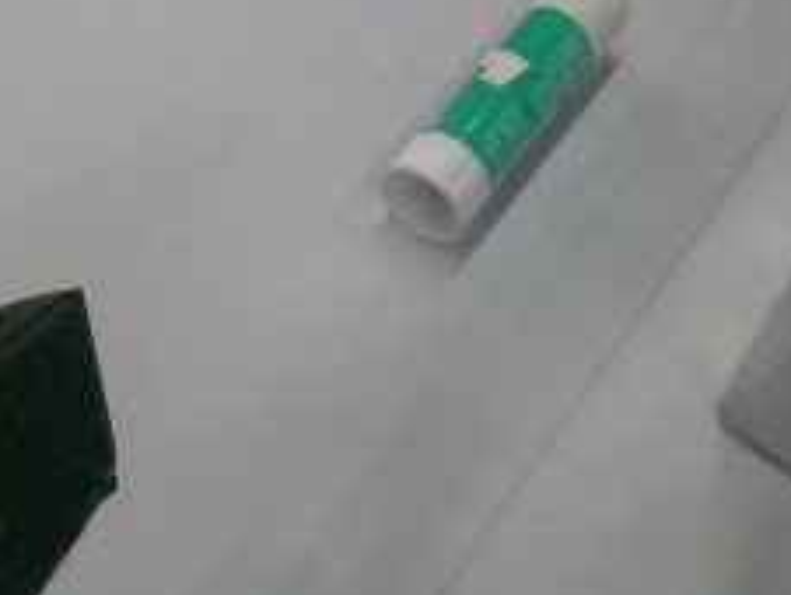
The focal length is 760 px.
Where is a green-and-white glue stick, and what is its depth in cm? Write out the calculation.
Position in the image: (453, 162)
Edges: (476, 72), (545, 125)
Apparent span = √((545 − 476)² + (125 − 72)²) = 87 px
True span ≈ 2.3 cm
Distance = focal length × true span ÷ apparent span = 760 × 2.3 ÷ 87 = 20.1 cm
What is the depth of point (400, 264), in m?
0.202
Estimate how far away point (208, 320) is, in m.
0.190
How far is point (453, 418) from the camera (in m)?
0.186
